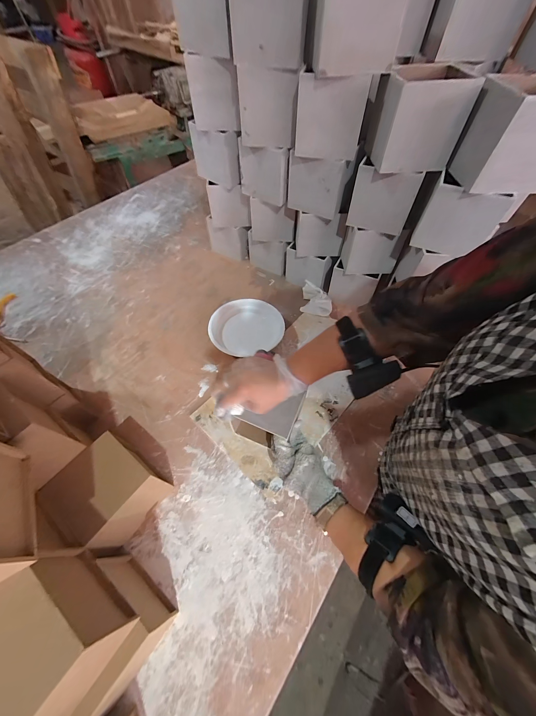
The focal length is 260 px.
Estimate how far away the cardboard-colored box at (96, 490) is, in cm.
41.5
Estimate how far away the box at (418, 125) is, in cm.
42.9
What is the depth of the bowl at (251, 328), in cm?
63.4
